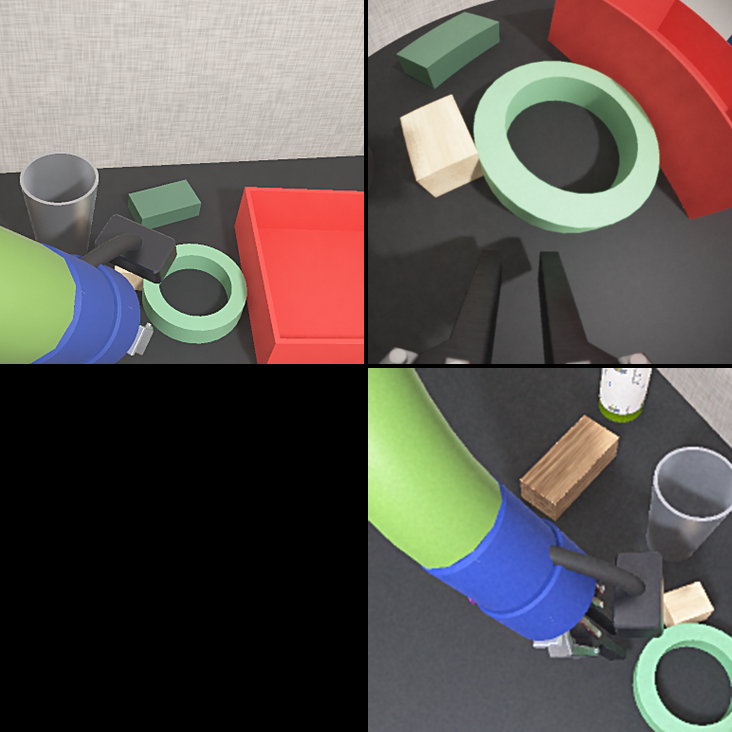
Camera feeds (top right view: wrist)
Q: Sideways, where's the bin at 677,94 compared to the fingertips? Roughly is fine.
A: My estimate is 9 centimeters right.
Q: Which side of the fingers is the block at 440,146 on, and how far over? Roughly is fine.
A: That's 4 centimeters left.
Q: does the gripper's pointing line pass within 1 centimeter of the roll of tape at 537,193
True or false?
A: false
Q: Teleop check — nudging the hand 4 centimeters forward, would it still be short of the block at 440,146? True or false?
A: false
